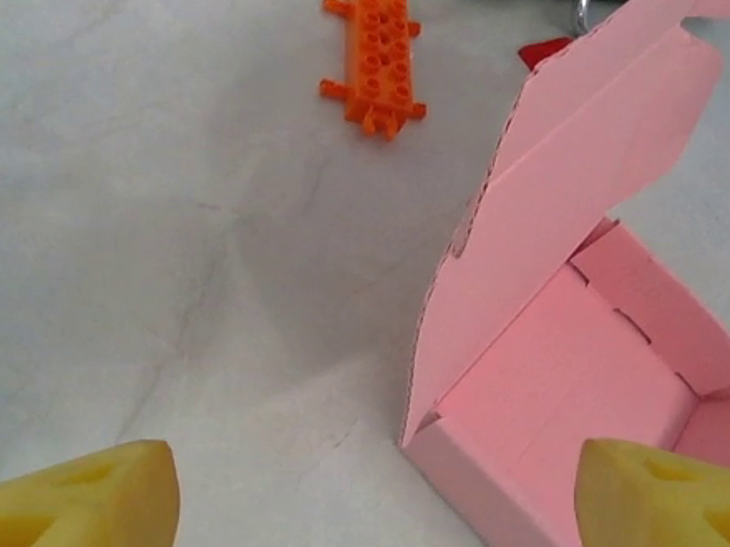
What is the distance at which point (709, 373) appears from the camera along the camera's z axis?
32.9 cm

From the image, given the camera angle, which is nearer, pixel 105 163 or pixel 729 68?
pixel 105 163

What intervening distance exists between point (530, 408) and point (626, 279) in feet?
0.28

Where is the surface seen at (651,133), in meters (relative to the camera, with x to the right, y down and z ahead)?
(0.120, -0.059, 0.267)

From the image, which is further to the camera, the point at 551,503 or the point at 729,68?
the point at 729,68

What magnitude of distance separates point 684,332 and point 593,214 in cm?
9.5

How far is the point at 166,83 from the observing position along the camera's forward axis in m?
0.31

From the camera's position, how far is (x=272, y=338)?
0.27 meters

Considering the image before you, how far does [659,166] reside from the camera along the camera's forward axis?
29.7cm

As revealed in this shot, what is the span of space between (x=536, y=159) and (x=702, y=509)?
13.6 cm

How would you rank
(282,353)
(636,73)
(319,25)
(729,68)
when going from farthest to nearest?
(729,68) > (319,25) > (282,353) > (636,73)

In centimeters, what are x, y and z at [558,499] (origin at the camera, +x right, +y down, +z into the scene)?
(8.4, 9.8, 28.7)

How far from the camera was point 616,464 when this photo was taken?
81 mm

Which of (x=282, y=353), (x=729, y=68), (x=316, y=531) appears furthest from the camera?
(x=729, y=68)

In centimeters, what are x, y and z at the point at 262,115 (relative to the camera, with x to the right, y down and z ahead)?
(-5.1, -7.9, 32.0)

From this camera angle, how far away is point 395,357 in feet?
0.95

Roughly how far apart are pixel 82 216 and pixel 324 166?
0.11 meters

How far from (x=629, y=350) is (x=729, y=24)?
36.8cm

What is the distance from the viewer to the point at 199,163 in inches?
11.64

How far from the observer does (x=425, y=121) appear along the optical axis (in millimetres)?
359

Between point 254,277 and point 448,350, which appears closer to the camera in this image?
point 448,350

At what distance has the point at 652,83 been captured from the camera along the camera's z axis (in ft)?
0.78

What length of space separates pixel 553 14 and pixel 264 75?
0.23 metres
